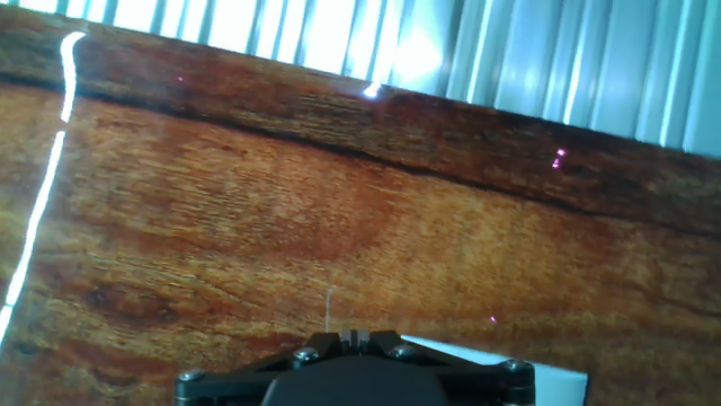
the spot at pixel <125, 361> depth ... 16.0 inches
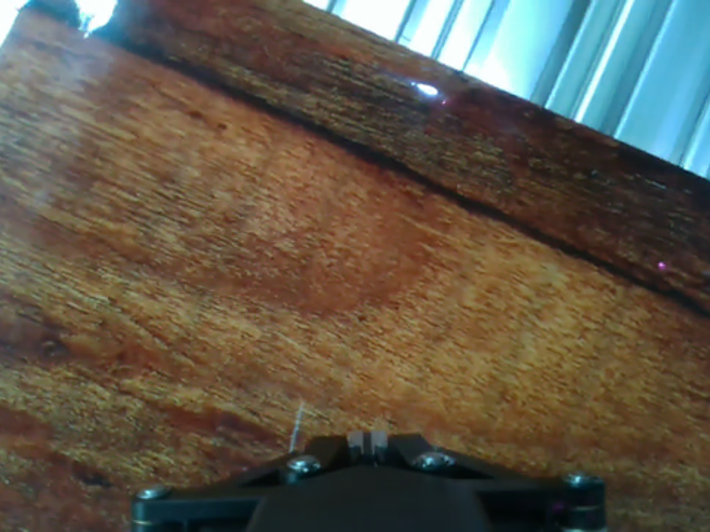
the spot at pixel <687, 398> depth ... 13.5 inches
